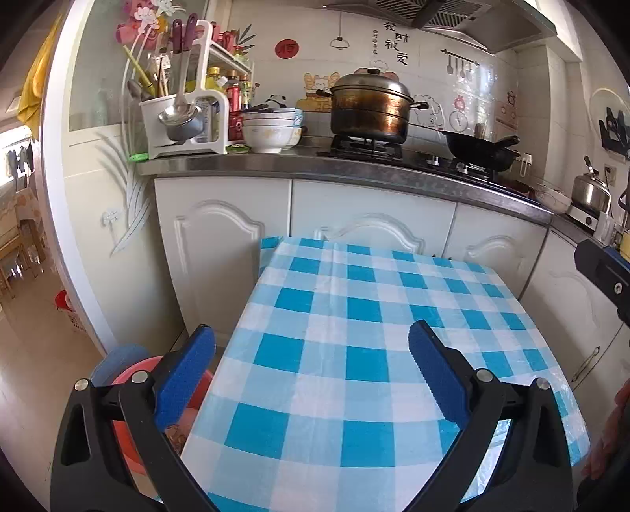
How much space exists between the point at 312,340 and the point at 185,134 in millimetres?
524

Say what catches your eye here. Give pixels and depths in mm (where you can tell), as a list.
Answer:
- utensil rack (152,126): 422 mm
- blue stool (114,360)
- black wok (478,147): 581 mm
- blue-and-white checked tablecloth (354,315): 365 mm
- pink bin (123,433)
- large pot (368,108): 563 mm

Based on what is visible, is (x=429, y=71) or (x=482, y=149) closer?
(x=482, y=149)

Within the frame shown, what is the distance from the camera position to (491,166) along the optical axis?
599mm

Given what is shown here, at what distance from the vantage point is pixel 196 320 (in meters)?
0.781

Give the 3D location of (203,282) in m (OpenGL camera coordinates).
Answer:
(-0.332, -0.077, -0.692)

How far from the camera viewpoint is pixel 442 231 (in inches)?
21.72

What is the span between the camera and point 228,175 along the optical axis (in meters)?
0.533

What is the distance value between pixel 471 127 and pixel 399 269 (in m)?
0.897

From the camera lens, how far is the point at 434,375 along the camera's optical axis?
0.082 metres

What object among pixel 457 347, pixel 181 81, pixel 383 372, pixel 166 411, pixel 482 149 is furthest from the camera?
pixel 482 149

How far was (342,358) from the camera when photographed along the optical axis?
28.8 cm

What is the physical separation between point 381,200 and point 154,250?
72.7 cm

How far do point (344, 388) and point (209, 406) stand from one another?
0.500ft

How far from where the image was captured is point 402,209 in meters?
0.538

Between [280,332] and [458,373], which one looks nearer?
[458,373]

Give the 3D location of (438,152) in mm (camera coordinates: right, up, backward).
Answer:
(573, 474, -908)

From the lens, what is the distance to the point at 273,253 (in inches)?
20.17
